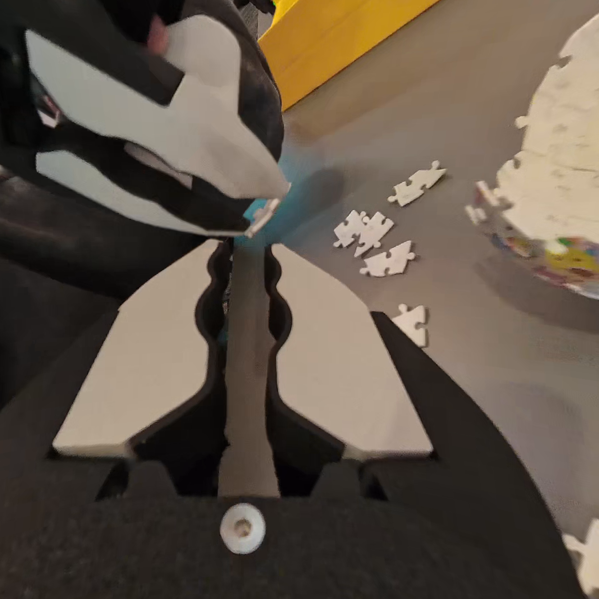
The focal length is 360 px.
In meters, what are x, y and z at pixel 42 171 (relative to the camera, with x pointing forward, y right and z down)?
(0.134, -0.108, -0.054)

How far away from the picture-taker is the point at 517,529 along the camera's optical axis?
6.1cm

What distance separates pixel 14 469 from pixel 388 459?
6.2 cm

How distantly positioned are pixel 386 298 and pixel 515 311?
0.085 m

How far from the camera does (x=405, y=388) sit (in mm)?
79

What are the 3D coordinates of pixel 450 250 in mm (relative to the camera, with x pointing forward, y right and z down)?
(266, 101, -35)

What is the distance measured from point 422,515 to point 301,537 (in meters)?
0.020

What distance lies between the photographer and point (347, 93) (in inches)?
16.50

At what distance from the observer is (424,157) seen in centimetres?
30.9

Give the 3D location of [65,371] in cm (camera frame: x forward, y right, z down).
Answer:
(7.1, -5.0, 1.5)

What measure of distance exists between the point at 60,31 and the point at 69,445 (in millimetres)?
99

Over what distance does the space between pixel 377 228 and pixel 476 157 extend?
0.084 m

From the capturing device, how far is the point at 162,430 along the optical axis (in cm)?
6.4

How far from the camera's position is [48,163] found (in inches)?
5.07

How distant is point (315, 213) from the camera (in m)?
0.385

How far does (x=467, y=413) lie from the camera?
3.01 inches

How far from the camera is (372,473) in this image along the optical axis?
2.57 inches

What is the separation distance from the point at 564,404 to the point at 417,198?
16.8 centimetres
